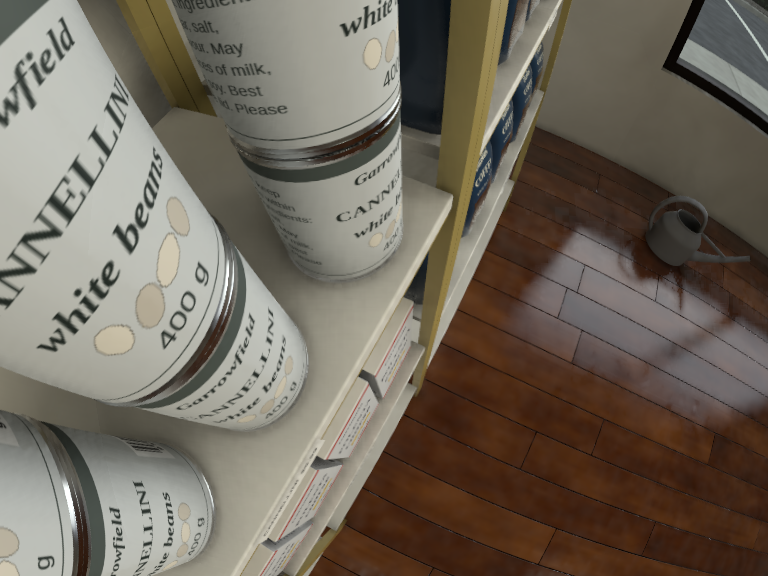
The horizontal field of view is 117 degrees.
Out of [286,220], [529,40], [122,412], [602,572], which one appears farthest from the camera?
[602,572]

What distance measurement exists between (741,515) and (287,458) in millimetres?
1753

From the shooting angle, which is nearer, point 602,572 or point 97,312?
point 97,312

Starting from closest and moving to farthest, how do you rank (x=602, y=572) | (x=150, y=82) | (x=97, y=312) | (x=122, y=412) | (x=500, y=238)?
1. (x=97, y=312)
2. (x=122, y=412)
3. (x=150, y=82)
4. (x=602, y=572)
5. (x=500, y=238)

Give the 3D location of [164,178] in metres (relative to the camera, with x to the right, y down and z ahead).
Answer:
(-0.051, -0.025, 0.075)

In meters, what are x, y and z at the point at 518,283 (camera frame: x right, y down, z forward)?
(0.466, -0.016, 1.252)

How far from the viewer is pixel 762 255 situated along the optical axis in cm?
124.3

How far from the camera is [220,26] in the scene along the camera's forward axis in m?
0.08

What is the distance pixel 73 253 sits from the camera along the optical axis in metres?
0.05

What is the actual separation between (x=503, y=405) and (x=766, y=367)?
131.7 cm

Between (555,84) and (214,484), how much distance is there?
1726 millimetres

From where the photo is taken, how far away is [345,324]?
0.704ft

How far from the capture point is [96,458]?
106 mm

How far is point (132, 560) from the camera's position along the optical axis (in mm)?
98

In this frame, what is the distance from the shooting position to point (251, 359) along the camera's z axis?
0.431ft

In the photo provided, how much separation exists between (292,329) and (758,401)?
1.85m

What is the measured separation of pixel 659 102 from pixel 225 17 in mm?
1682

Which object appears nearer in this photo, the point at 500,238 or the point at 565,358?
the point at 565,358

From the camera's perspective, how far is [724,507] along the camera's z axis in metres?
0.83

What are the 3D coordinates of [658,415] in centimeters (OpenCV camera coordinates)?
(95.3, 44.3, 101.6)

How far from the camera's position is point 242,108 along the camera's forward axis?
0.11 m

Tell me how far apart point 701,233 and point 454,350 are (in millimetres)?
1077

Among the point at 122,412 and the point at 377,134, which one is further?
the point at 122,412
